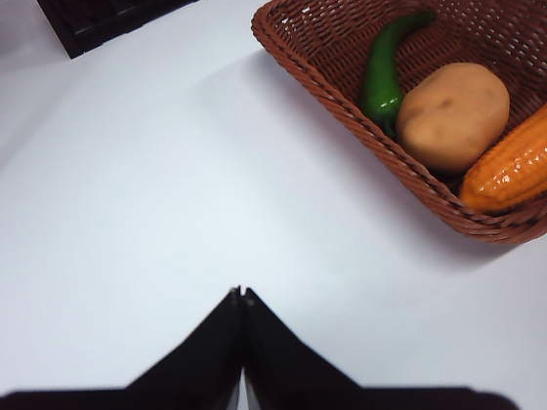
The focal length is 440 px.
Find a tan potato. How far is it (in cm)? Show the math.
Pixel: (452, 115)
Opposite edges: (420, 84), (487, 147)
Size in pixels = sqrt((487 - 420)^2 + (147 - 84)^2) = 92 px
Real size: about 6.3 cm
Distance = focal length * real size / size in pixels = 440 * 6.3 / 92 = 30.1 cm
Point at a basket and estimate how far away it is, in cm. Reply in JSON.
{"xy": [319, 27], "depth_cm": 42.4}
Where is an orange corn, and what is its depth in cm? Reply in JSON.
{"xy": [509, 176], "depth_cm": 26.9}
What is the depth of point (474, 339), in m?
0.28
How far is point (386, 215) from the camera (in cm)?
33.5
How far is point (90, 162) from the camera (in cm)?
42.5
